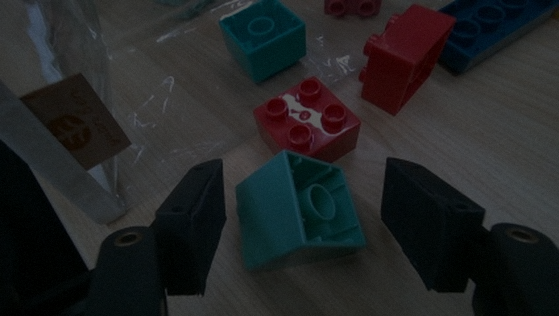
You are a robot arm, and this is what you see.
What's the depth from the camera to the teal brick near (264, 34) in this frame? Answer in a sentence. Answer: Seen from the camera, the teal brick near (264, 34) lies at a depth of 13.5 cm.
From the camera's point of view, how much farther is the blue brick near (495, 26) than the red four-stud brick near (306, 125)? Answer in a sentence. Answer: The difference in camera distance, the blue brick near (495, 26) minus the red four-stud brick near (306, 125), is 2.8 cm.
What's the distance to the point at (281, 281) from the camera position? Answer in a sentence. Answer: From where the picture was taken, the point at (281, 281) is about 10.4 cm away.
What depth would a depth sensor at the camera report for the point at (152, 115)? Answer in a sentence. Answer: The point at (152, 115) lies at roughly 14.8 cm from the camera.
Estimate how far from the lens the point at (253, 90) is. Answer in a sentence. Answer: Along the camera's viewing axis, the point at (253, 90) is 14.8 cm out.
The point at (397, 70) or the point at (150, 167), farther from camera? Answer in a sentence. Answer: Out of the point at (397, 70) and the point at (150, 167), the one further from the camera is the point at (150, 167).
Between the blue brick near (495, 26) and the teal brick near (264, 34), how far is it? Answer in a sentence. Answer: As the crow flies, the teal brick near (264, 34) to the blue brick near (495, 26) is 10.9 cm.
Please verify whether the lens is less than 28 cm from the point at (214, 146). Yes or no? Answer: yes
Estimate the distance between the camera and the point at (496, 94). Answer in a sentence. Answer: The estimated depth of the point at (496, 94) from the camera is 13.1 cm.
